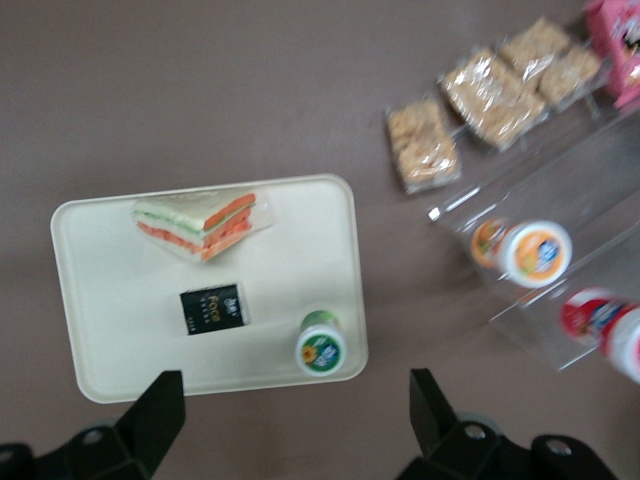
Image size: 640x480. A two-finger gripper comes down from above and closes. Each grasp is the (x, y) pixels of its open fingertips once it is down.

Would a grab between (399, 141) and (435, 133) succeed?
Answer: No

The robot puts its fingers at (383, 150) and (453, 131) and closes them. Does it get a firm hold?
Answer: Yes

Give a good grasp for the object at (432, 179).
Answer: [[384, 154], [455, 138]]

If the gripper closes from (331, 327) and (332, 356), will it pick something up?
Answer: No

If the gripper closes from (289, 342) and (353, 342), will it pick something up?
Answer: Yes

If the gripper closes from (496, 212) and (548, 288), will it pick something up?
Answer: Yes

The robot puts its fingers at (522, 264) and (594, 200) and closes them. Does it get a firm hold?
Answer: No

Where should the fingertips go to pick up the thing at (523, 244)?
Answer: [[510, 292], [534, 209]]

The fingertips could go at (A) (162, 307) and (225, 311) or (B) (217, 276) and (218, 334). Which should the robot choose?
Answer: B

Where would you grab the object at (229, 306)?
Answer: [[211, 277], [222, 334]]

